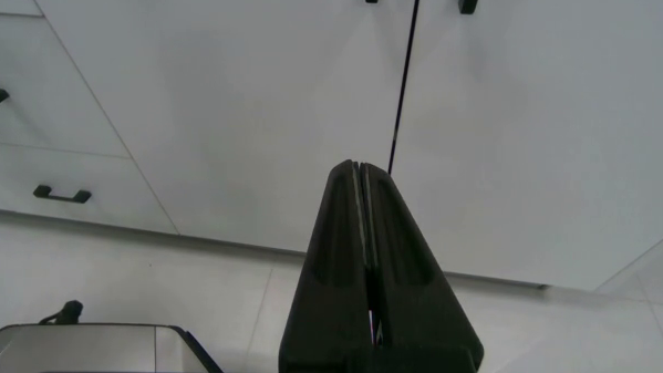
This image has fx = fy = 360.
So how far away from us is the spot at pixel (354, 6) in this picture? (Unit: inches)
14
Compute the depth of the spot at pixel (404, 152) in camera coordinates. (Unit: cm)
51
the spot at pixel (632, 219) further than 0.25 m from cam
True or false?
true
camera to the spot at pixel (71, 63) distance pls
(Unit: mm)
451
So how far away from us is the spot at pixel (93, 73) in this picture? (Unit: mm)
460
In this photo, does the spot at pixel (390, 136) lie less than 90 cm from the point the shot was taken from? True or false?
true
